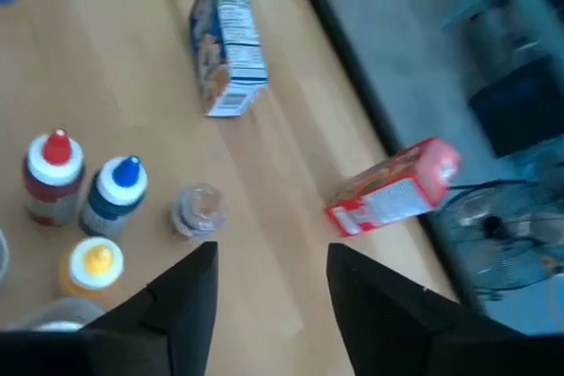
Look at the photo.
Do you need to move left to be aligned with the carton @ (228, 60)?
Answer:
Yes.
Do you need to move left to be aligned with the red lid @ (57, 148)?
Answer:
Yes.
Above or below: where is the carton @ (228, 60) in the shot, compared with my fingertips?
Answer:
In the shot, the carton @ (228, 60) is above the fingertips.
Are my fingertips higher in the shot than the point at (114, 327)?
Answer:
Yes.
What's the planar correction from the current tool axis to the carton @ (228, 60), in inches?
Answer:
It's 0.9 inches left and 2.3 inches up.
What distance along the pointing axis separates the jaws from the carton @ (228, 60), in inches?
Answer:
Around 9.6 inches forward.
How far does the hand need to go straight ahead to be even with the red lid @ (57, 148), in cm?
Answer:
Still 9.2 centimeters.
